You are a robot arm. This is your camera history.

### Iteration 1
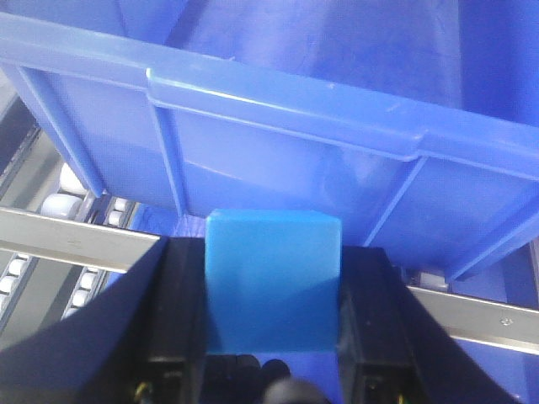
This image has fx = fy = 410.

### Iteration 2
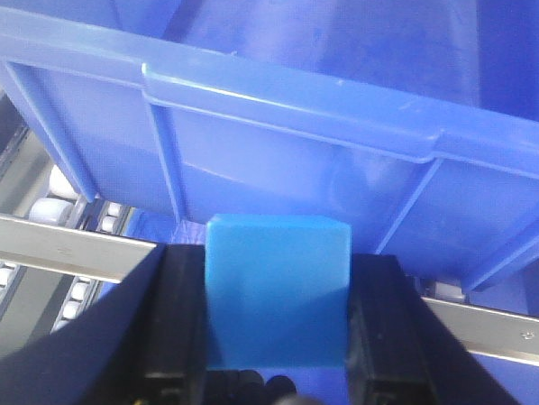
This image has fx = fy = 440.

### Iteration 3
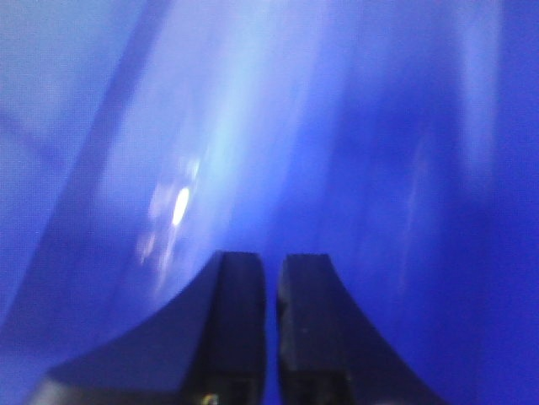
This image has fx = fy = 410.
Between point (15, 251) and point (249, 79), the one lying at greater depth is point (249, 79).
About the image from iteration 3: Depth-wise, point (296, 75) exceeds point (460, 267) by 2.1 in.
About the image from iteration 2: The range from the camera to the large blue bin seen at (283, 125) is 7.1 in.
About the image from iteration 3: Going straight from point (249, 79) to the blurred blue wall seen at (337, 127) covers 3.2 in.
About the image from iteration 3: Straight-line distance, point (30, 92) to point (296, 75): 7.7 in.
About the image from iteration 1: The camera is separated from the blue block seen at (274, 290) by 4.0 in.
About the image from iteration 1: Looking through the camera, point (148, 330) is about 3.3 in away.
